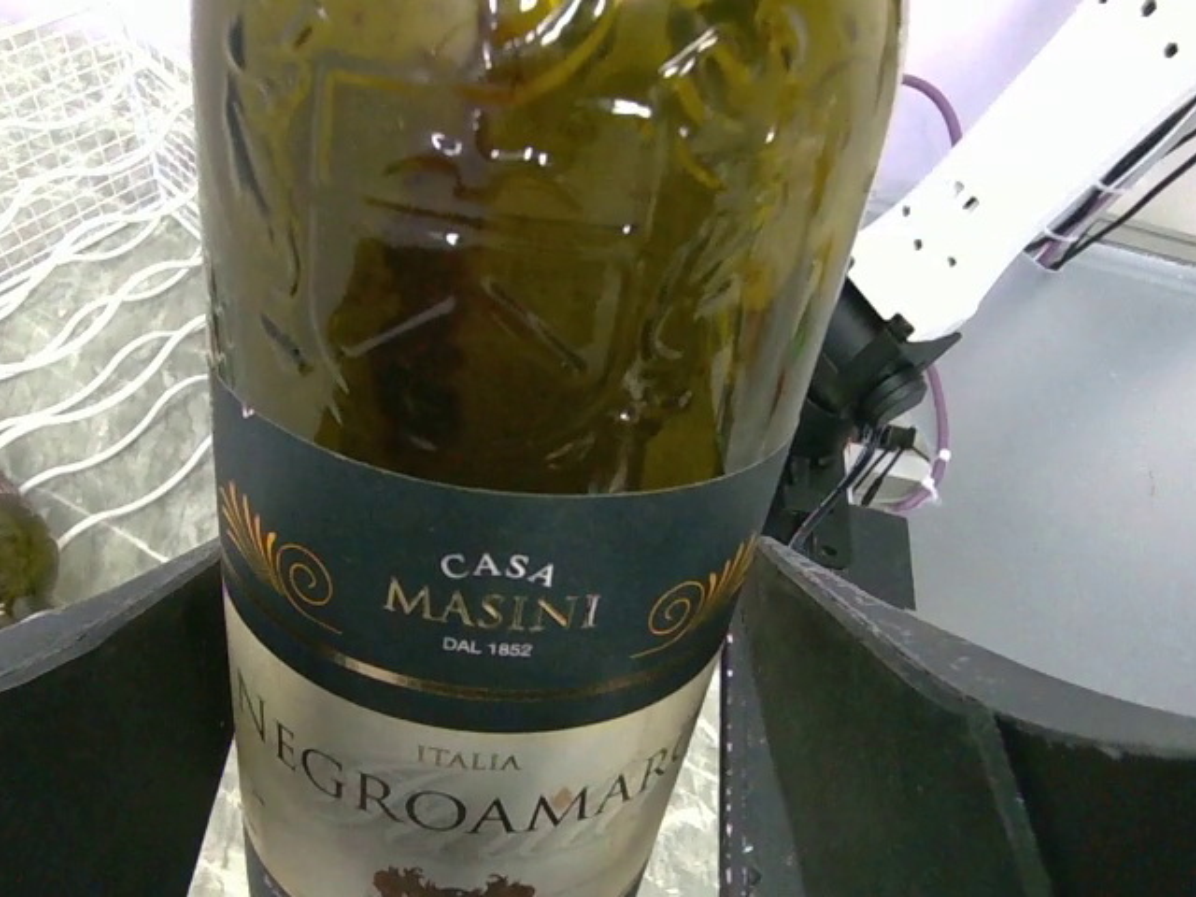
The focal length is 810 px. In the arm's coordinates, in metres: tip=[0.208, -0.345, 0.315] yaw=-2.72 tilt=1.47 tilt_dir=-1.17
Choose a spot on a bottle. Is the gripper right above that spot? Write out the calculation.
Bottle: at (535, 187)
Where the gripper would land: (429, 818)
Gap right in the image ≈ -0.009 m (measured in the arm's xy plane; from this camera angle, the point appears right of the landing spot)
Gap up in the image ≈ -0.015 m (measured in the arm's xy plane; from this camera angle, the point appears above the landing spot)
Image right, in the arm's axes = (cos(yaw), sin(yaw)) = (cos(-2.72), sin(-2.72)) = (-0.912, -0.409)
Image up, in the arm's axes = (-sin(yaw), cos(yaw)) = (0.409, -0.912)
Move = gap right * image right + gap up * image up = -0.009 * (-0.912, -0.409) + (-0.015) * (0.409, -0.912) = (0.002, 0.017) m
Goal = tip + move = (0.208, -0.345) + (0.002, 0.017) = (0.210, -0.328) m
Length of the move = sqrt(0.002^2 + 0.017^2) = 0.017 m
Lined up (within 0.02 m)? 0.017 < 0.02, so yes
